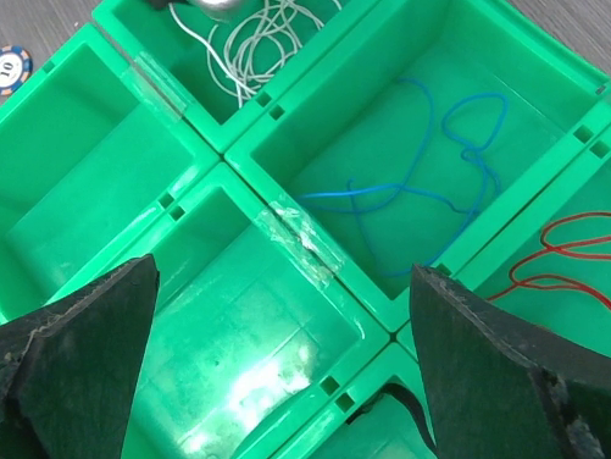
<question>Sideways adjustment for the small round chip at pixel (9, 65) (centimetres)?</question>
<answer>Left by 21.3 centimetres.</answer>
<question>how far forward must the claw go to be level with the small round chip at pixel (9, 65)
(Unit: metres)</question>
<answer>0.260 metres.</answer>
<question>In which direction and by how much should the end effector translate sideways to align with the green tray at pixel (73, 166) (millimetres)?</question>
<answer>Left by 150 millimetres.</answer>
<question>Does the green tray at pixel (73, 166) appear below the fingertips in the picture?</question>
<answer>No.</answer>
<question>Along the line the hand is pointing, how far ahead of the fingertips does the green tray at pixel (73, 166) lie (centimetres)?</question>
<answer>17.8 centimetres.</answer>
